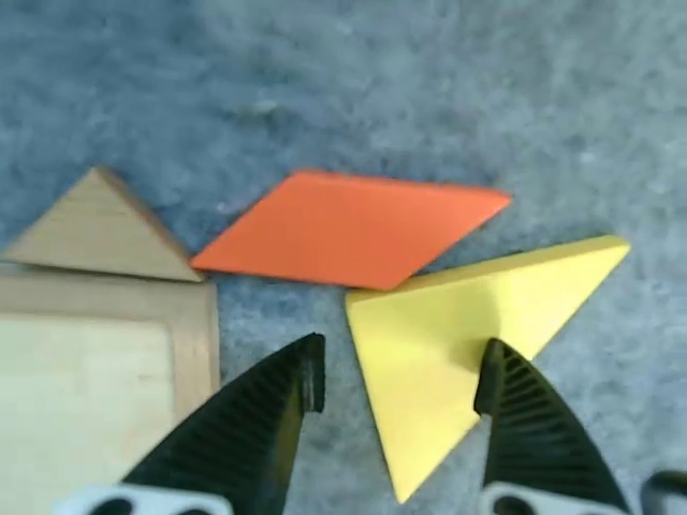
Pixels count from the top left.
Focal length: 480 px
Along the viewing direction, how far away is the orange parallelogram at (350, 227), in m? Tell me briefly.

Measured from the camera, the orange parallelogram at (350, 227) is 0.104 m away.

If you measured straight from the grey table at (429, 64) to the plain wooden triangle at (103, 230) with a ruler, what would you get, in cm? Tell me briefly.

Straight-line distance, the grey table at (429, 64) to the plain wooden triangle at (103, 230): 7.9 cm.

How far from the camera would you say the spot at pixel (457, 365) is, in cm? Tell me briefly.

The distance between the lens and the spot at pixel (457, 365) is 12.1 cm.

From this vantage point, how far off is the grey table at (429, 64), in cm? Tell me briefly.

From where the picture was taken, the grey table at (429, 64) is about 9.9 cm away.

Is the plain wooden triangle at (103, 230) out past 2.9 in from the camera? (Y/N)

Y

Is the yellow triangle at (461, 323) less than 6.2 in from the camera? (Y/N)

Y

